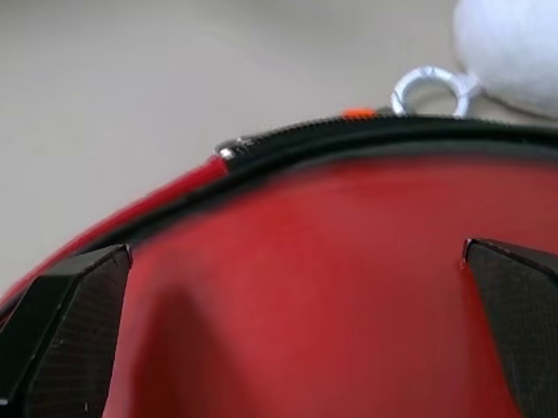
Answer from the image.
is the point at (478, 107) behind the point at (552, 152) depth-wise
yep
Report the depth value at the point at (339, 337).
9.9 cm
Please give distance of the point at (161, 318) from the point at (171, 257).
1.4 cm
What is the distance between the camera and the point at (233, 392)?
9.4 cm
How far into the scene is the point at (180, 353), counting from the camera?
9.9 cm
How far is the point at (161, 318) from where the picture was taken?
10.4 cm
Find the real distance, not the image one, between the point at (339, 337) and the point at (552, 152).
6.4 cm
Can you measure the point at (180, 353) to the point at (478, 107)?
11.7 cm
